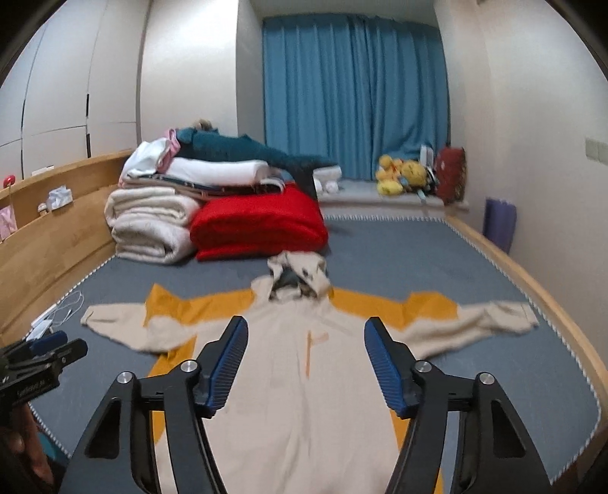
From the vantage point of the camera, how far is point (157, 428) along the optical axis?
29.6 centimetres

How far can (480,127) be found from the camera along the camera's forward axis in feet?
3.127

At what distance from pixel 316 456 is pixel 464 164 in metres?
1.574

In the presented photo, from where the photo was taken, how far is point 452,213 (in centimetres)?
129.8

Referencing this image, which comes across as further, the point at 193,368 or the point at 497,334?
the point at 497,334

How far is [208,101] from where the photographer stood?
112.8 cm

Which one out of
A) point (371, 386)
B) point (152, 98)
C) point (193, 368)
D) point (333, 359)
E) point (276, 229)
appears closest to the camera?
point (193, 368)

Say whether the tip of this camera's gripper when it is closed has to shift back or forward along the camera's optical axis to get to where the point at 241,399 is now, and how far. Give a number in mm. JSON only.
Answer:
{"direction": "forward", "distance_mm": 259}

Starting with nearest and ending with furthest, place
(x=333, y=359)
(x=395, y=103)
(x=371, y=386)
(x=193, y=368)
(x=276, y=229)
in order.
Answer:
(x=193, y=368)
(x=371, y=386)
(x=333, y=359)
(x=276, y=229)
(x=395, y=103)

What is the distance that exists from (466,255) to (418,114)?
1461 millimetres

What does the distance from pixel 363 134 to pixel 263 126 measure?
33.30 inches

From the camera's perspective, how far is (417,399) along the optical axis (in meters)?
0.066

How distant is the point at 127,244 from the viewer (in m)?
0.974

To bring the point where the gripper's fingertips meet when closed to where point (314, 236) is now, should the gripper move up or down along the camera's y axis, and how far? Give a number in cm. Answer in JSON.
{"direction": "up", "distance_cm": 11.5}

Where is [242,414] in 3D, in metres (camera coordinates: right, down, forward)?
(-0.117, 0.294, 0.357)

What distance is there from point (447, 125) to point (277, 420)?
7.666 feet

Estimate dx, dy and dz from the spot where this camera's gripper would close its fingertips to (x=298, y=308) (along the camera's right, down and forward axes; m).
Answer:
(-0.019, 0.108, 0.522)

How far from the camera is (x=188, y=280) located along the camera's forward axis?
2.750ft

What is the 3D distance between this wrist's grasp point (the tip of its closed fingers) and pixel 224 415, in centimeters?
37.4

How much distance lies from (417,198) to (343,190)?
1.605 ft

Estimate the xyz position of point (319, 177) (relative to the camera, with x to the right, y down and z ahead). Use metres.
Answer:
(0.088, -0.486, 1.375)

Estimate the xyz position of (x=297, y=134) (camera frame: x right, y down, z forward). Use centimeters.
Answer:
(-6.6, -104.8, 181.3)

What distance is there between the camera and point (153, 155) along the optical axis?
863 millimetres

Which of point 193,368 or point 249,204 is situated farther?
point 249,204

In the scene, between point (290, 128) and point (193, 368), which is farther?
point (290, 128)

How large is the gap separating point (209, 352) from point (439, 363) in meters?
0.539

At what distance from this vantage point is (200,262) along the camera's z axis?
3.196ft
